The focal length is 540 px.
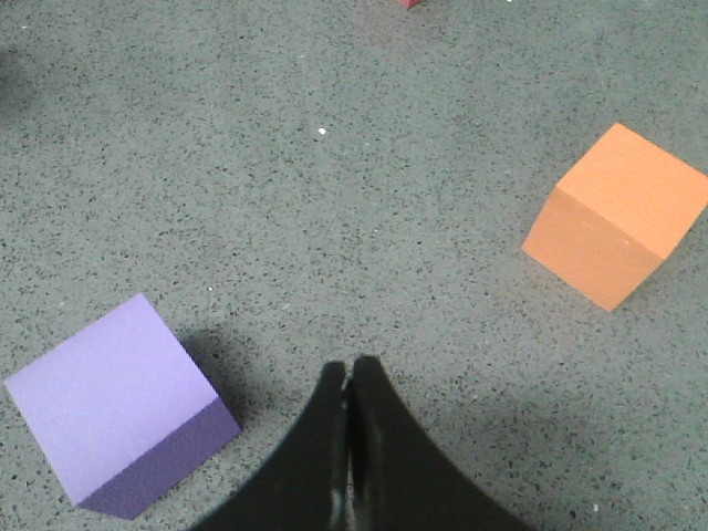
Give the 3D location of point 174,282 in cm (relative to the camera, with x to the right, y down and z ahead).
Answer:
(-9.9, 1.7, 30.5)

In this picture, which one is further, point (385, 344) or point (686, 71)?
point (686, 71)

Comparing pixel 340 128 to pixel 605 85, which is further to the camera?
pixel 605 85

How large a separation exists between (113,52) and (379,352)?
0.29 meters

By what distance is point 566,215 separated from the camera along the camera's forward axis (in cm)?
27.8

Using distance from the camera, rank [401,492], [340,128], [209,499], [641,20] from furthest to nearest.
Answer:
[641,20]
[340,128]
[209,499]
[401,492]

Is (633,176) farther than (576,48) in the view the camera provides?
No

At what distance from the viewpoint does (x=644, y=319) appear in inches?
11.89

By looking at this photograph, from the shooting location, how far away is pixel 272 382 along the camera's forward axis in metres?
0.28

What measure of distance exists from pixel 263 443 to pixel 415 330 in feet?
0.32

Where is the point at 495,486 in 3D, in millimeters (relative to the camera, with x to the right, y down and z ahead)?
(68, 110, 258)

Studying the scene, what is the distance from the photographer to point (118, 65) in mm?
389

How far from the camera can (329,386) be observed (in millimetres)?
100

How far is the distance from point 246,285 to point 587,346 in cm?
18.9

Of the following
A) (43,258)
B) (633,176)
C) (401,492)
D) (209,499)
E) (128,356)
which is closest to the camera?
(401,492)

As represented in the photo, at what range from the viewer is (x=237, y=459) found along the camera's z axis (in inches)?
10.24

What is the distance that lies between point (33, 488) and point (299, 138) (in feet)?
0.79

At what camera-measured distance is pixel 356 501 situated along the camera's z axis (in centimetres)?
10.7

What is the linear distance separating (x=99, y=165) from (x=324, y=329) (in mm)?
180

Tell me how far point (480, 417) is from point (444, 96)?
0.22 meters

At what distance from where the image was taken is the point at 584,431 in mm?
271

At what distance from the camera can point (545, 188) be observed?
34.6cm

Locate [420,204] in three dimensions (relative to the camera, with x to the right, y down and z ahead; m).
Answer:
(0.044, -0.030, 0.337)
